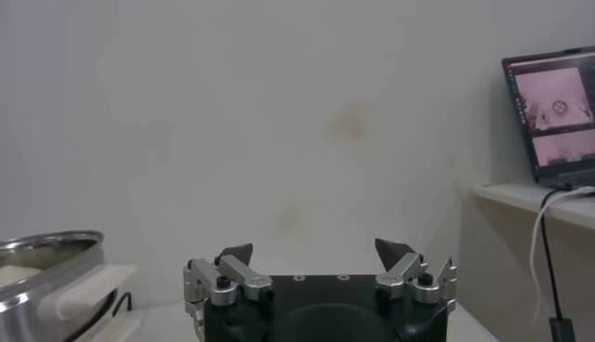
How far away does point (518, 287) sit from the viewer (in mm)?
691

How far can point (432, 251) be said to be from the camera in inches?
26.47

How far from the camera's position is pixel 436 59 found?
63.6 centimetres

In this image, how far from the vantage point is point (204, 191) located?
24.56 inches

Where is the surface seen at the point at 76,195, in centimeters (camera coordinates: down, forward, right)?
(3.7, 60.5, -44.5)

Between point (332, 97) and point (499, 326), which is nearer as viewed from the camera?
point (332, 97)

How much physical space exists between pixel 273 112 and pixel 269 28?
16.5cm

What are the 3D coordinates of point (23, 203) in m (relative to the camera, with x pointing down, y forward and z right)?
(0.052, 0.599, -0.546)

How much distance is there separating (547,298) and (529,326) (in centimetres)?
8.3

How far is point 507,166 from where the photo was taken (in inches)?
26.28

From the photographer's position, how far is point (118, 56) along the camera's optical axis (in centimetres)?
58.4

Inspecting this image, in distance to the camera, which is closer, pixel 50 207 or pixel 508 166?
pixel 50 207

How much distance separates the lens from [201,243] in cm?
63.4

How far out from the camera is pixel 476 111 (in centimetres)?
65.3

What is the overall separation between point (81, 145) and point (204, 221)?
28.2 centimetres

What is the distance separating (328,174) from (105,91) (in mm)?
468

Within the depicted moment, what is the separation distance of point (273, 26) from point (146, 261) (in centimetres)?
54.2

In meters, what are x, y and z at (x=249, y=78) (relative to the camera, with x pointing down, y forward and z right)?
(-0.196, 0.609, -0.100)

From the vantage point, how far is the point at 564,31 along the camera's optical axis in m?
0.656

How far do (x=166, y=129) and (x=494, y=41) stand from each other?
705 millimetres

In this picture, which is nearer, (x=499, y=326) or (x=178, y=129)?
(x=178, y=129)
